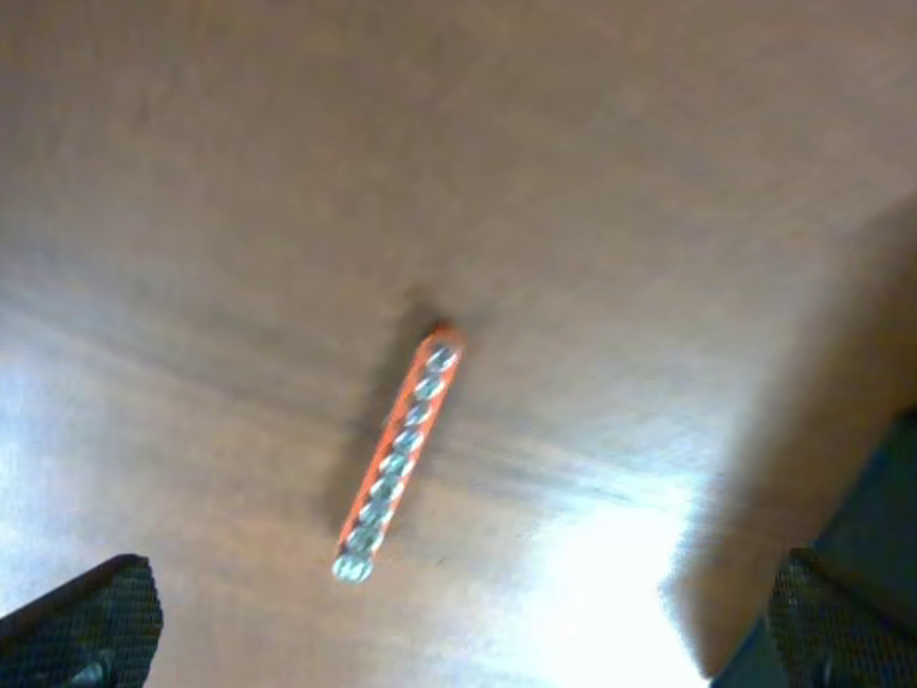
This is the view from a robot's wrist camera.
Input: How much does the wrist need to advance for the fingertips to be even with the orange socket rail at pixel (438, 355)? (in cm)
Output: 16 cm
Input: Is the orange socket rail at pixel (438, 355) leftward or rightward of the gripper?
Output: Left
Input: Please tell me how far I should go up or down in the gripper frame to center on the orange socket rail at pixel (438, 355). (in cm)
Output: 4 cm down
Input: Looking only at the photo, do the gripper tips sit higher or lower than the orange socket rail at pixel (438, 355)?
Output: Lower
